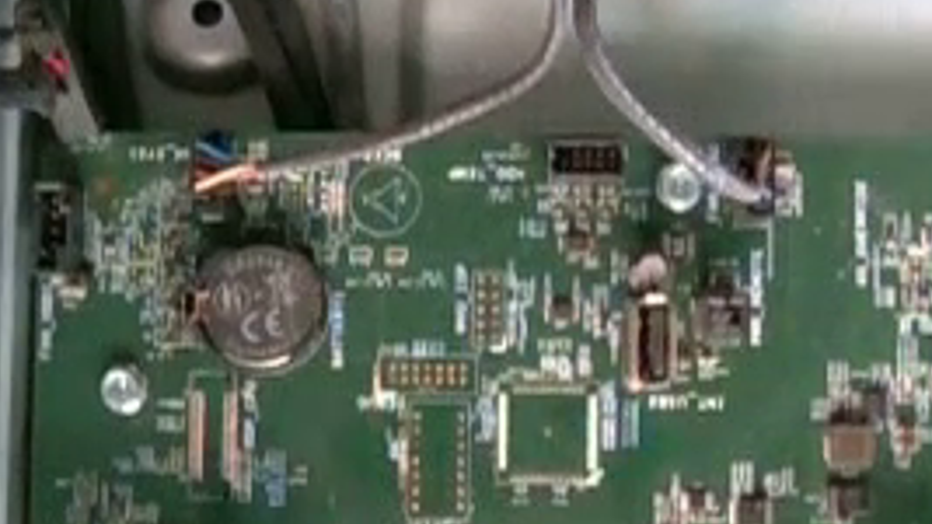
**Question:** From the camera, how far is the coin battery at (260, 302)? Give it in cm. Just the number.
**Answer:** 23.1

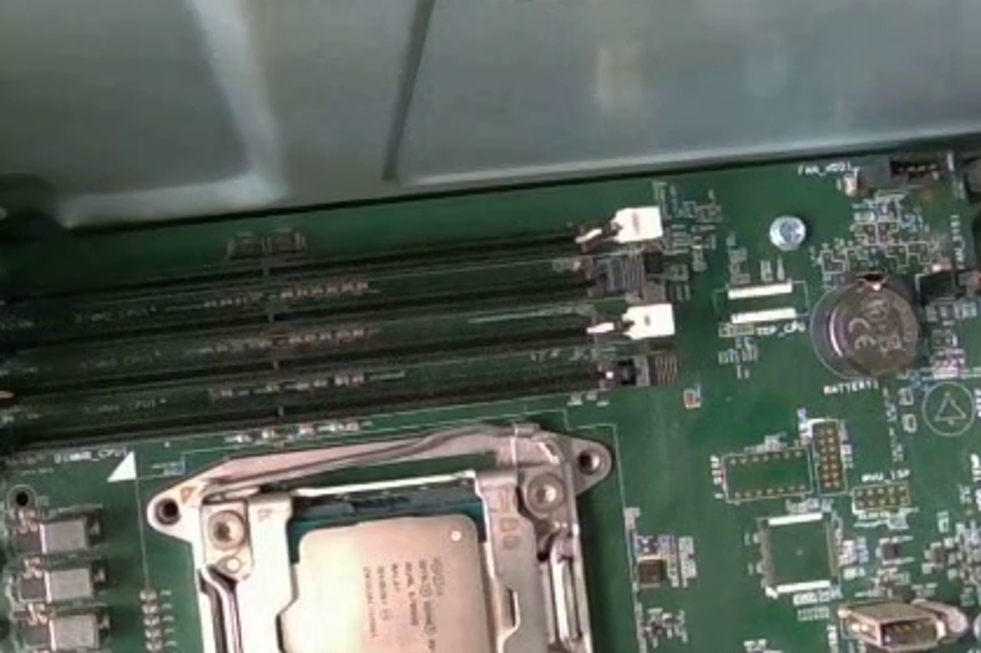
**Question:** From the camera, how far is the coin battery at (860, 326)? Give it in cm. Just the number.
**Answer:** 20.5

